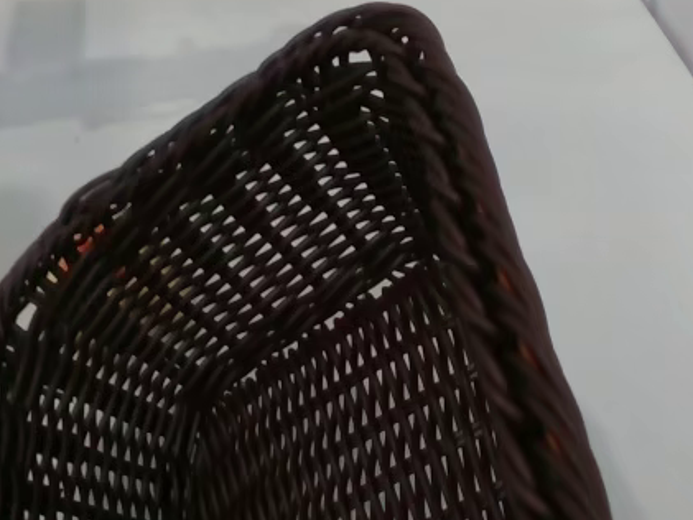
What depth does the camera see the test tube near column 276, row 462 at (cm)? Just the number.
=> not in the image
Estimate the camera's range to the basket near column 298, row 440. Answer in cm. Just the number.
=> 38.7
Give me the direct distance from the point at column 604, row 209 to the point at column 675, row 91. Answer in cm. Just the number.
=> 11.6
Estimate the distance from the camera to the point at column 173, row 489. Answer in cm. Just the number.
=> 38.2
